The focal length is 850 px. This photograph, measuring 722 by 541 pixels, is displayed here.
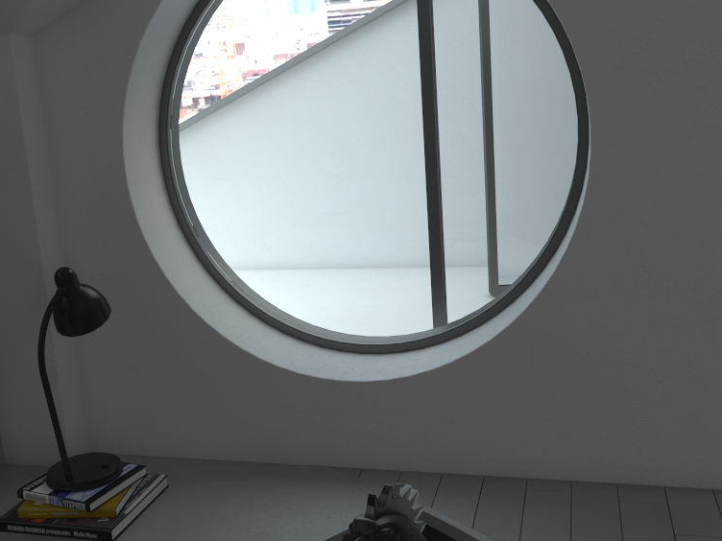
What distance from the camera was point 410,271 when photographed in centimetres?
2290

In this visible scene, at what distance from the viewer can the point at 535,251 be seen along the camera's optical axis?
159ft

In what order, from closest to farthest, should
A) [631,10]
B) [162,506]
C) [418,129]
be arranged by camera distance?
[631,10], [162,506], [418,129]

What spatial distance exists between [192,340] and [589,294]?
1289mm

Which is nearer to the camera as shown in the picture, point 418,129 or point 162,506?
point 162,506

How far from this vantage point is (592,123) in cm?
240

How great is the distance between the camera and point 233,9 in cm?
3312

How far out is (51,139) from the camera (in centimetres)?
281

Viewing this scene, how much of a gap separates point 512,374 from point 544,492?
0.36 metres

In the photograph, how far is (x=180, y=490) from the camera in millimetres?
2710

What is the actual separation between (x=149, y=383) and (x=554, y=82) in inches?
1864

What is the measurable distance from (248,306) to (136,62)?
931 mm

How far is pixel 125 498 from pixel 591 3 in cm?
196

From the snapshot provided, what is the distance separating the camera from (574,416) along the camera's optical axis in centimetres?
260

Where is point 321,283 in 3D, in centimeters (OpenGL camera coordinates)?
(-107, -35, -2274)

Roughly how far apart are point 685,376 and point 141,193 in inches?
71.2

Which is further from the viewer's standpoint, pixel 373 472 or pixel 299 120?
pixel 299 120

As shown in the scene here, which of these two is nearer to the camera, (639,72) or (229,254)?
(639,72)

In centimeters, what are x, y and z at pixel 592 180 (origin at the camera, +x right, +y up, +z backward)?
(65, 25, -244)

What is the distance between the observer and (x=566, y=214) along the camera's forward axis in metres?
2.73

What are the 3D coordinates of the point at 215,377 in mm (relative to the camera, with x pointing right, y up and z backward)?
(-493, -363, -2861)

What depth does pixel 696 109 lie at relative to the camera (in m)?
2.34

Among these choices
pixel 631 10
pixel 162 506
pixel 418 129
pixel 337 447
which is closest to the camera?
pixel 631 10
